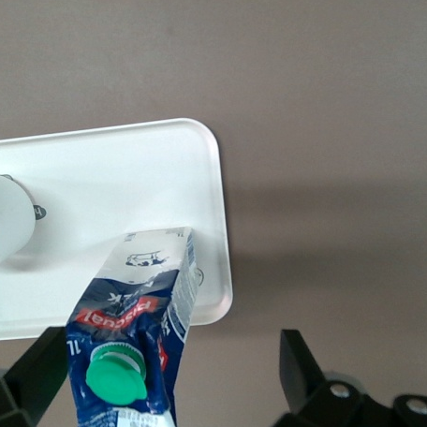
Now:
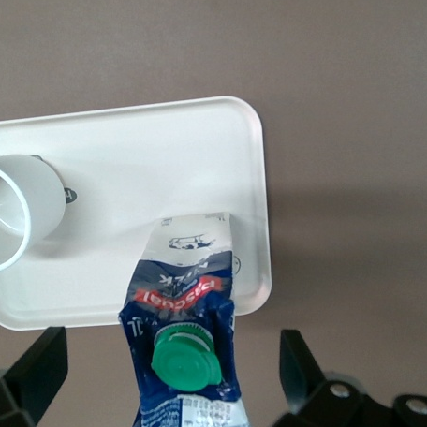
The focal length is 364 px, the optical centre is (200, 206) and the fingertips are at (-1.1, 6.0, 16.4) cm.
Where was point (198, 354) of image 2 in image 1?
[125, 372]
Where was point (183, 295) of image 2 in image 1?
[124, 314]
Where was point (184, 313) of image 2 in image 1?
[120, 332]
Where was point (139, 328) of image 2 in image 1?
[77, 347]
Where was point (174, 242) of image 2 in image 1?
[131, 259]
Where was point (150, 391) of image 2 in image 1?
[86, 405]
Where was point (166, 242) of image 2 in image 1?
[124, 258]
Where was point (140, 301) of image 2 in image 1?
[81, 322]
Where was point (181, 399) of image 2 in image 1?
[116, 411]
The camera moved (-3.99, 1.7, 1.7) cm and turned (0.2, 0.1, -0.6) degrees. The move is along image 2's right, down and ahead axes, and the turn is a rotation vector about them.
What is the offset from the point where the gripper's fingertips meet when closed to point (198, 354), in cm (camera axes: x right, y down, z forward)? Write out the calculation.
Same point in image 1: (125, 372)
Lens distortion: small
With the camera's turn undone = (125, 372) rotated by (-0.2, -0.1, 0.6) degrees = (122, 373)
Parallax in x = 122 - 198 = -76 px
Pixels from centre = 122 - 200 = -78 px
Depth = (focal length * move right - pixels from centre * move ahead) / parallax = (364 * (-3.99) - (-78) * 1.7) / (-76) = (-1452.36 - (-132.6)) / (-76) = -1319.76 / (-76) = 17.4 cm
Right of the camera = (x - centre x) * depth / focal length = (198 - 200) * 17.4 / 364 = -0.1 cm
Down from the camera = (y - centre y) * depth / focal length = (354 - 206) * 17.4 / 364 = 7.1 cm
From the fingertips = (right, down, depth) - fingertips = (-0.1, 7.1, 17.4) - (-1.1, 6.0, 16.4) = (1.0, 1.1, 1.0) cm
Between the fingers? maybe
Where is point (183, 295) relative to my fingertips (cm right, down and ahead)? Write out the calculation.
Same point in image 1: (124, 314)
Lens distortion: small
With the camera's turn undone = (124, 314) rotated by (-0.2, -0.1, 0.6) degrees = (122, 315)
Parallax in x = 122 - 183 = -61 px
Pixels from centre = 122 - 200 = -78 px
Depth = (focal length * move right - pixels from centre * move ahead) / parallax = (364 * (-3.99) - (-78) * 1.7) / (-61) = (-1452.36 - (-132.6)) / (-61) = -1319.76 / (-61) = 21.6 cm
Right of the camera = (x - centre x) * depth / focal length = (183 - 200) * 21.6 / 364 = -1.0 cm
Down from the camera = (y - centre y) * depth / focal length = (295 - 206) * 21.6 / 364 = 5.3 cm
From the fingertips = (right, down, depth) - fingertips = (-1.0, 5.3, 21.6) - (-1.1, 6.0, 16.4) = (0.1, -0.7, 5.2) cm
Between the fingers? no
